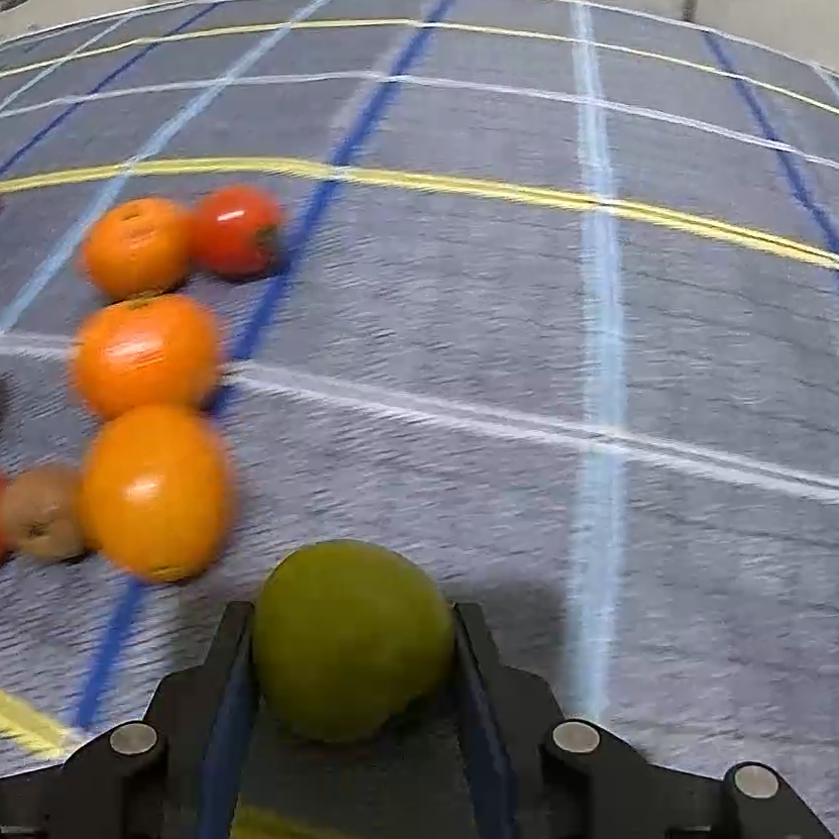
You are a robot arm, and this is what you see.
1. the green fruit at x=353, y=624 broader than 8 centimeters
No
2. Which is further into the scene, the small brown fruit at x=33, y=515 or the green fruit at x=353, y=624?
The small brown fruit
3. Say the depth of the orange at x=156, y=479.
12.5 centimeters
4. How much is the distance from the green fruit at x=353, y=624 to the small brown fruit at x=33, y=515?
8.2 centimeters
